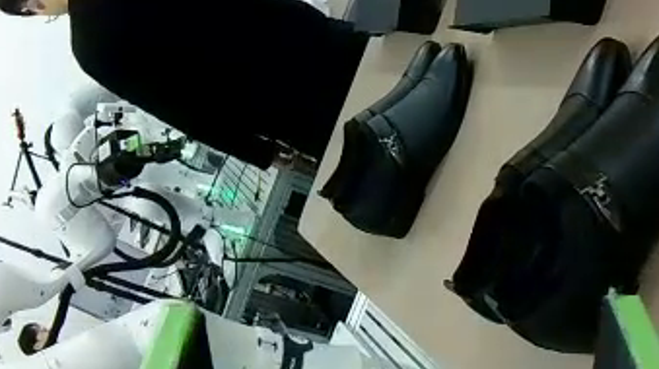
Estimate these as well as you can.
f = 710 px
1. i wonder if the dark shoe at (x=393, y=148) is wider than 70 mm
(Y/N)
Y.
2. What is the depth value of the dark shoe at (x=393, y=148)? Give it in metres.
About 0.880 m.
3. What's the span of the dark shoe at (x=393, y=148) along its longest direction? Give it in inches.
About 10.0 in.
